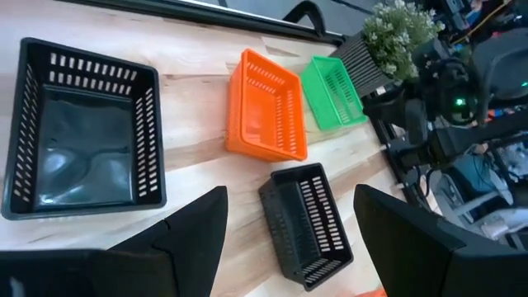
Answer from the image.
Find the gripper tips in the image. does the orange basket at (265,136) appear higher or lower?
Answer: higher
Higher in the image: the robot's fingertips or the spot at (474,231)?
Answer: the robot's fingertips
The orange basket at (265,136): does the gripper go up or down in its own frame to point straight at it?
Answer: down
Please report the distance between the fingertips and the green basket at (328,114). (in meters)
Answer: 0.450 meters
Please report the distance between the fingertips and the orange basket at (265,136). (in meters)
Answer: 0.340 meters
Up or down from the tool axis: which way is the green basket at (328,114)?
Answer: down
